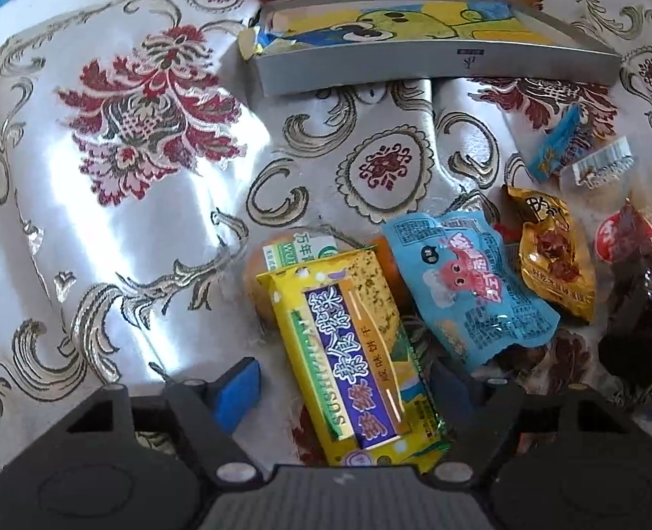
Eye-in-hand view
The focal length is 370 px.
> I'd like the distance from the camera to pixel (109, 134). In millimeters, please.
225mm
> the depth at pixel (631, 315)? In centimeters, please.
11cm
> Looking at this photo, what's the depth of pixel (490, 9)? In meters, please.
0.40m
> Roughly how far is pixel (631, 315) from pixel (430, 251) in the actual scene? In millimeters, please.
100mm
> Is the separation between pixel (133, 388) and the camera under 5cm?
No
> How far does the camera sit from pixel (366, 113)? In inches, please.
11in
